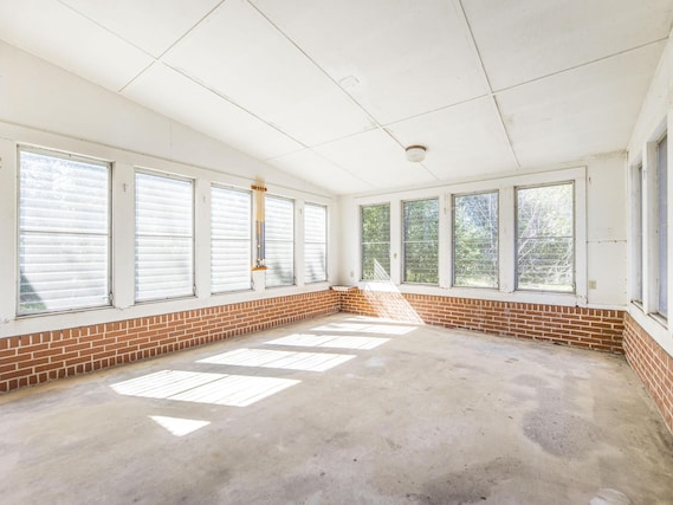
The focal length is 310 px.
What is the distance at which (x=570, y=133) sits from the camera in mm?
3753

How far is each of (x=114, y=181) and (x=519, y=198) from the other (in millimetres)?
5691

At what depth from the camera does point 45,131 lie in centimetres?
330

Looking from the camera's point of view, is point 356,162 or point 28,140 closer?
point 28,140

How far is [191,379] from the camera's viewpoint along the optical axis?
10.9 ft

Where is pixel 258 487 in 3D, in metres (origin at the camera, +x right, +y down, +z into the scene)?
(-0.44, 1.34, 1.79)

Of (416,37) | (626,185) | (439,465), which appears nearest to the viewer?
(439,465)

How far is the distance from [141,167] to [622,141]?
605 centimetres

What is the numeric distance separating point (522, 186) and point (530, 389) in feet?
10.4

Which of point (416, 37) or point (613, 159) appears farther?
point (613, 159)

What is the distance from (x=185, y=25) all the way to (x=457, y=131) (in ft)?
10.2

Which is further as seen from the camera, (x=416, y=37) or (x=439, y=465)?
(x=416, y=37)

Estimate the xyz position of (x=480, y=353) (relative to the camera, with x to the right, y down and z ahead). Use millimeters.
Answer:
(1919, 1334, 4108)

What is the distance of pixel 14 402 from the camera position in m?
2.85

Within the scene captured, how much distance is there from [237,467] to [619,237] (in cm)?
515

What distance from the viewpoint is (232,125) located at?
170 inches

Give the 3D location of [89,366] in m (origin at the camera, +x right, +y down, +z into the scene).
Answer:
(-2.77, 1.27, 3.56)

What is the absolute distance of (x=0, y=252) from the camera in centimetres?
305

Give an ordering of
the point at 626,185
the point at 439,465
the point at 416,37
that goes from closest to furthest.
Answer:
the point at 439,465
the point at 416,37
the point at 626,185

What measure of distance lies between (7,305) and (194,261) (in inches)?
74.1

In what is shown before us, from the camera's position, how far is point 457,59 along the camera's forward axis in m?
2.77

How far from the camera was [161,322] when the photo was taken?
4152 millimetres

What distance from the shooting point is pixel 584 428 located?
233cm
